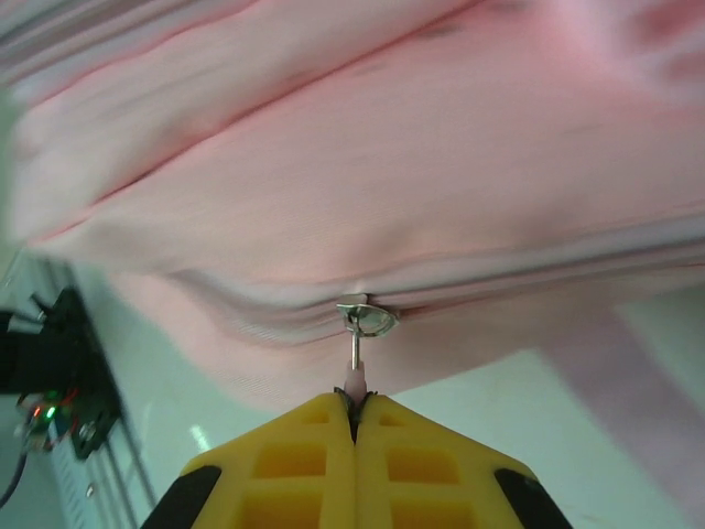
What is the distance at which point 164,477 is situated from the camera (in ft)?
1.085

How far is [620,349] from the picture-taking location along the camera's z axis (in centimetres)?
17.8

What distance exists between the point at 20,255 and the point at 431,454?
0.765 meters

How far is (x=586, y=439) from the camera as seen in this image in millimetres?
178

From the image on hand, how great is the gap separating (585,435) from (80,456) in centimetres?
42.6

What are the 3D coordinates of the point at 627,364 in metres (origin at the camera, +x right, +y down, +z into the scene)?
(0.114, 0.041, 0.176)

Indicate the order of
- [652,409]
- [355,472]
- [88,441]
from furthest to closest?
[88,441] → [652,409] → [355,472]

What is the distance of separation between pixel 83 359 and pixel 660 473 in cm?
47.1

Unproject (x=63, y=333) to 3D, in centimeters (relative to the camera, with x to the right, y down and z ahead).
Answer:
(-29.9, 7.2, 44.6)

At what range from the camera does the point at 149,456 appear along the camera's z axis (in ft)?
1.142

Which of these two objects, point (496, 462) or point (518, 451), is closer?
point (496, 462)

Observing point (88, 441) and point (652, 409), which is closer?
point (652, 409)

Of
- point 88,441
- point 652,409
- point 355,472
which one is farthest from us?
point 88,441

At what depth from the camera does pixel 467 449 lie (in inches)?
2.71

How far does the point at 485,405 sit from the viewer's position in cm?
20.5

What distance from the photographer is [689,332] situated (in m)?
0.167

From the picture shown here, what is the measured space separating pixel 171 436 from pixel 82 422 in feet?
0.440

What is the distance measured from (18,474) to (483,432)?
0.531 m

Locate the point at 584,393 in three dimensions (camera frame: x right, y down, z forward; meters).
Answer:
(0.099, 0.055, 0.182)

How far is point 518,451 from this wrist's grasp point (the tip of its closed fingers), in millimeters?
132

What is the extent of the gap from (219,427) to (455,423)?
0.178 meters

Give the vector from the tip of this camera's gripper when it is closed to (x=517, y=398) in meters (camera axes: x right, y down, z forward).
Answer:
(0.075, 0.028, 0.103)

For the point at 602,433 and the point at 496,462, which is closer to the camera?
the point at 496,462

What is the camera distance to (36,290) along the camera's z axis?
0.569 m

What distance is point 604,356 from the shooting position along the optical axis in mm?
181

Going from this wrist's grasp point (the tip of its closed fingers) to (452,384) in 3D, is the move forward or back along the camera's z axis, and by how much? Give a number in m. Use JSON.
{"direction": "forward", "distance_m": 0.123}

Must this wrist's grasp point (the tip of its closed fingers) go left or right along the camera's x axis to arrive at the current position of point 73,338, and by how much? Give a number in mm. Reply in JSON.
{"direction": "left", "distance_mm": 286}
